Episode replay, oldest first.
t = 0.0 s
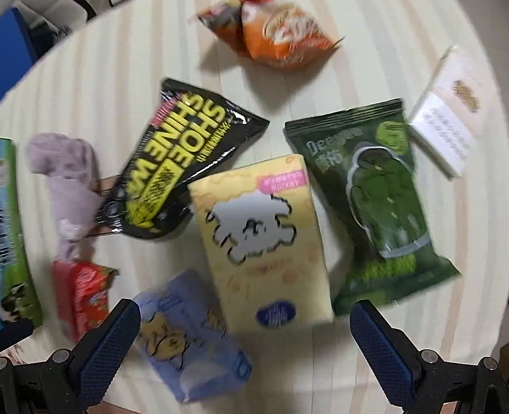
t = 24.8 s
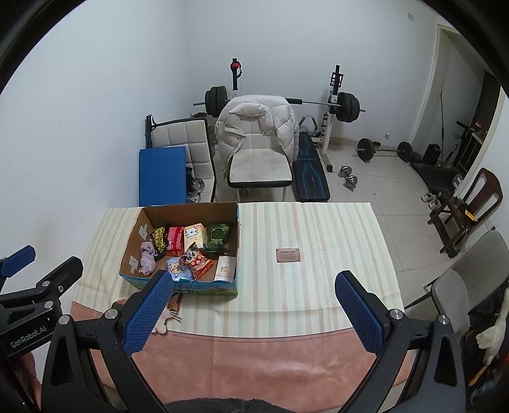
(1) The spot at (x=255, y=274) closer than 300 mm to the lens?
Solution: nope
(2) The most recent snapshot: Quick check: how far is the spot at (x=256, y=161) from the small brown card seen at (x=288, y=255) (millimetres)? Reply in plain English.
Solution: I get 935 mm.
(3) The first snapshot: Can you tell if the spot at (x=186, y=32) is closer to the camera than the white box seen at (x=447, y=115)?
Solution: nope
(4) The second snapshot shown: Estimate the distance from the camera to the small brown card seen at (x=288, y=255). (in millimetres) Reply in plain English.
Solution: Its depth is about 585 mm.
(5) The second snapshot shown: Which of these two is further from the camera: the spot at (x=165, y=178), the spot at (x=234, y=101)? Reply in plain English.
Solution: Farther: the spot at (x=234, y=101)
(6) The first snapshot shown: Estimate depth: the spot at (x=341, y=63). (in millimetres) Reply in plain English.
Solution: It's roughly 154 mm from the lens.
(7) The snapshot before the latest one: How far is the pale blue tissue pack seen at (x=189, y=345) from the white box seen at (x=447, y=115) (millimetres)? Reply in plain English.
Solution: Best guess: 266 mm.
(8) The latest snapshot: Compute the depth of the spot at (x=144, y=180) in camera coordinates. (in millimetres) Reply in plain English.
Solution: Approximately 1003 mm.
